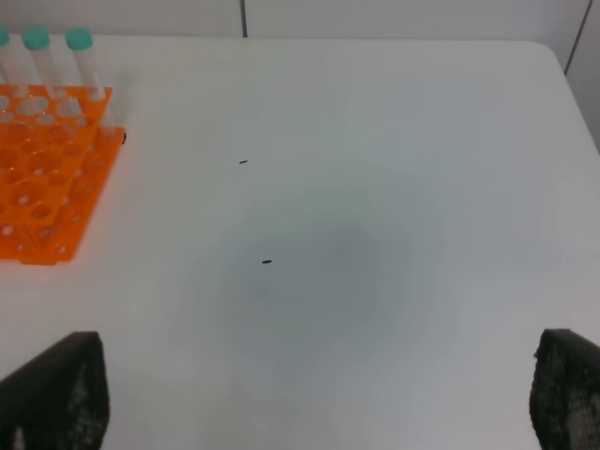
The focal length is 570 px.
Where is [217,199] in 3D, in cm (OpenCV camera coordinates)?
(-7.6, -2.4, 51.2)

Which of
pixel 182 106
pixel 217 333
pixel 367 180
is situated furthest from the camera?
pixel 182 106

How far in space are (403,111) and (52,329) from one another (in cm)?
39.1

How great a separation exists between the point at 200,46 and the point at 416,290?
398 mm

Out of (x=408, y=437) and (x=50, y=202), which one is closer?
(x=408, y=437)

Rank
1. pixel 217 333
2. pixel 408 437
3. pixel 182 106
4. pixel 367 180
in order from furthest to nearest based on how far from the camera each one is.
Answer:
pixel 182 106 > pixel 367 180 > pixel 217 333 > pixel 408 437

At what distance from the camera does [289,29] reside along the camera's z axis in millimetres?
680

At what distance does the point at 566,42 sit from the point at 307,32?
12.18 inches

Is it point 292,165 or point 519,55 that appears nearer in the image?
point 292,165

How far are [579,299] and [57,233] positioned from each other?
0.420m

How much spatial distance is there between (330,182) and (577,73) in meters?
0.390

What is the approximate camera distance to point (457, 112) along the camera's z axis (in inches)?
23.57

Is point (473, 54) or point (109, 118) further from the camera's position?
point (473, 54)

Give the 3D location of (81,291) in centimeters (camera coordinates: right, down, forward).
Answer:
(-17.1, 5.1, 44.7)

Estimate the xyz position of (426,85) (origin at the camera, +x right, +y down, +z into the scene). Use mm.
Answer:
(135, -153, 627)

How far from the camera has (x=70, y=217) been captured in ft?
1.586

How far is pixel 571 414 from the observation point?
10.2 centimetres

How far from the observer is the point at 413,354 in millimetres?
416

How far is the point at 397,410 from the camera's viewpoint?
0.389 metres

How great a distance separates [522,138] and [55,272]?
44.8cm

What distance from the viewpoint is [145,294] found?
44.5 cm

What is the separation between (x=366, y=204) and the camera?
511 millimetres

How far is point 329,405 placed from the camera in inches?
15.35
